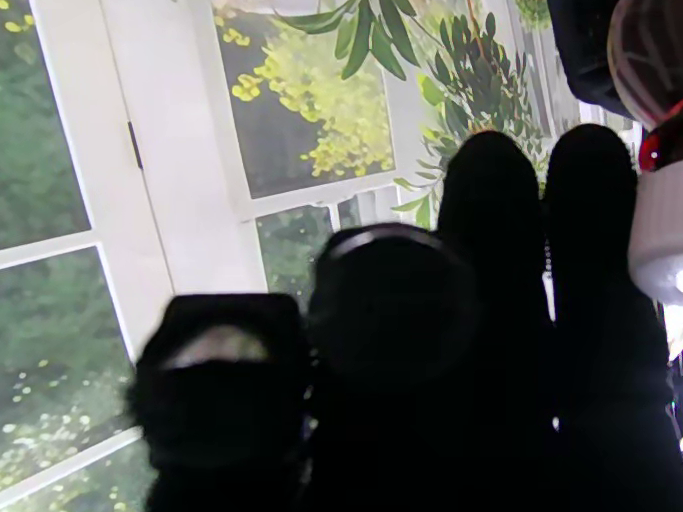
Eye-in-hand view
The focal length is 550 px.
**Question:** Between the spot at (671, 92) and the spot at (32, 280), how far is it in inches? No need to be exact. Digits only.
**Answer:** 19

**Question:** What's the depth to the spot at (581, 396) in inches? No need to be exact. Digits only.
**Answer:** 4

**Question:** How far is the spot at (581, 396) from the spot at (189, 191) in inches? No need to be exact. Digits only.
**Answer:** 18

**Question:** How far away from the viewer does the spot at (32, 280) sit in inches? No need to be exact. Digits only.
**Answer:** 18

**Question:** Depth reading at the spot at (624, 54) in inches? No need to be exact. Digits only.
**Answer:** 4

